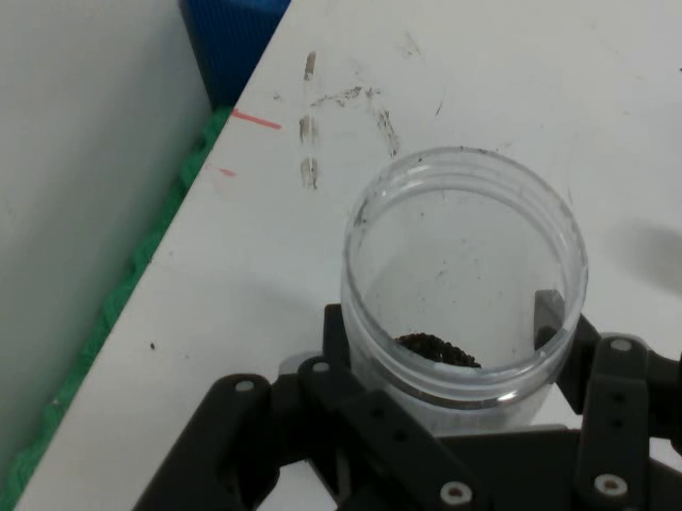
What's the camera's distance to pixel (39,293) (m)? 0.494 m
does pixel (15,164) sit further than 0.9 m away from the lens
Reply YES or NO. NO
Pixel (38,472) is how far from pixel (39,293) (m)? 0.219 m
